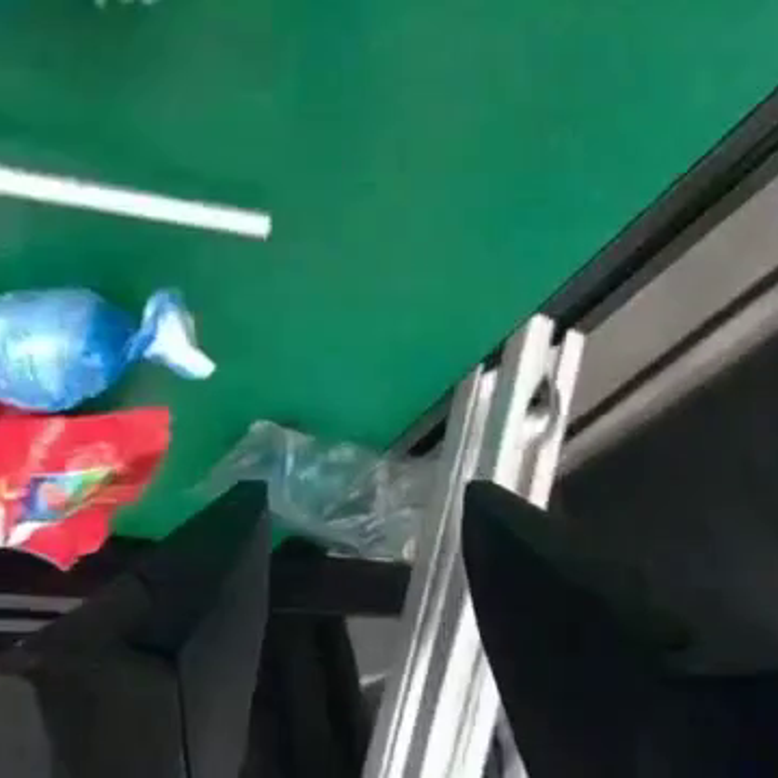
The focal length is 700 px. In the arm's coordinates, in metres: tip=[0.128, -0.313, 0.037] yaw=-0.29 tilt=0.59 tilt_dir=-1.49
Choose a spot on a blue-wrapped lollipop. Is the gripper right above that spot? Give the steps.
Blue-wrapped lollipop: at (59, 349)
Where the gripper would land: (309, 317)
Error right in the picture ≈ -0.043 m
Error up in the picture ≈ 0.017 m (as if seen from straight overhead; perspective puts the point's pixel below the landing spot)
Picture right, in the arm's axes = (cos(yaw), sin(yaw)) = (cos(-0.29), sin(-0.29)) = (0.958, -0.286)
Picture up, in the arm's axes = (-sin(yaw), cos(yaw)) = (0.286, 0.958)
Move = error right × picture right + error up × picture up = -0.043 × (0.958, -0.286) + 0.017 × (0.286, 0.958) = (-0.036, 0.029) m
New position = tip + move = (0.128, -0.313) + (-0.036, 0.029) = (0.092, -0.284) m
Length of the move = √((-0.036)² + 0.029²) = 0.046 m
Lined up (within 0.02 m)? 0.046 ≥ 0.02, so no
